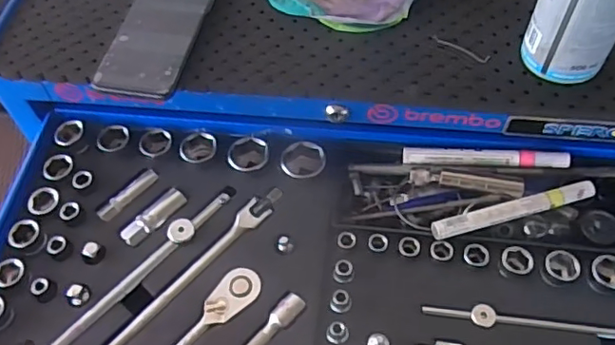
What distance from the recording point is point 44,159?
0.533m

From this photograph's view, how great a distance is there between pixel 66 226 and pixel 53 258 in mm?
31

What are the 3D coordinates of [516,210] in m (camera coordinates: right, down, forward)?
(0.173, 0.031, 0.484)

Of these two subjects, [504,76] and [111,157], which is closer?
[504,76]

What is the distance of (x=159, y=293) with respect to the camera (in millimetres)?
476

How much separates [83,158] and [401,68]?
0.307m

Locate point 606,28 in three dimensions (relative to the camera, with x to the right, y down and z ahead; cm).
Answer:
(22.2, -10.7, 43.5)

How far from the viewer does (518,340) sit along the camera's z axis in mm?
449

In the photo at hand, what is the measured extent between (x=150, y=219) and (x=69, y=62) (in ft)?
0.531

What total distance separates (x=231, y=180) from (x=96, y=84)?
0.147 meters

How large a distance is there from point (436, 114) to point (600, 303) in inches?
7.67

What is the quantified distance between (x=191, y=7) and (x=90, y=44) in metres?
0.101

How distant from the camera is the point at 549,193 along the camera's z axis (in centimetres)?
49.2

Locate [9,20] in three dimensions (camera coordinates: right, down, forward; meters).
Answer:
(-0.285, -0.146, 0.532)

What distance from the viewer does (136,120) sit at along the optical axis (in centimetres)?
55.4

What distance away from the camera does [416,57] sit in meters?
0.497

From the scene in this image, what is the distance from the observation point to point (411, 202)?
51.1 centimetres

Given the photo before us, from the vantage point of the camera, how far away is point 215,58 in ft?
1.664

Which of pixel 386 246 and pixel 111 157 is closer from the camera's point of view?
pixel 386 246

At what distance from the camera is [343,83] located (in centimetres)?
48.6
